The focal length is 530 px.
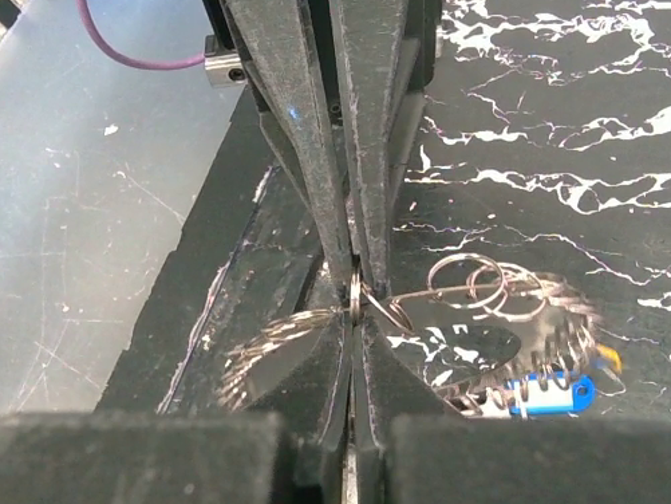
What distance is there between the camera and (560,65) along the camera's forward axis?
0.373 meters

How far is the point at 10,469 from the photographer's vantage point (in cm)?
3.2

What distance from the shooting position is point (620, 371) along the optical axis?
0.909 feet

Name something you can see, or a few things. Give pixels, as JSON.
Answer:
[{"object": "keyring", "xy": [355, 295]}]

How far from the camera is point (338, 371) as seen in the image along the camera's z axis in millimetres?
98

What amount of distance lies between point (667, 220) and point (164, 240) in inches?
13.97

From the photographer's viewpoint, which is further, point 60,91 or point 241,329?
point 60,91

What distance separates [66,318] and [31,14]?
0.441 m

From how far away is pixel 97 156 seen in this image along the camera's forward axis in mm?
494

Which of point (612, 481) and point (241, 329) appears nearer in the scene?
point (612, 481)

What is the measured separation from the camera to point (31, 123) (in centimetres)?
55.1

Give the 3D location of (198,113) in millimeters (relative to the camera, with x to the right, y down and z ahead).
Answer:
(-122, -124, 475)

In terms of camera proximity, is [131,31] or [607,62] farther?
[131,31]

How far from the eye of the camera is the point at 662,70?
0.345 m

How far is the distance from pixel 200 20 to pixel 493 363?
0.442 m

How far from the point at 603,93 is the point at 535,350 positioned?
0.620ft

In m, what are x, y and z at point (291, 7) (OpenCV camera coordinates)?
(-0.010, -0.055, 0.119)

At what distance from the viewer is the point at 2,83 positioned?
605 mm
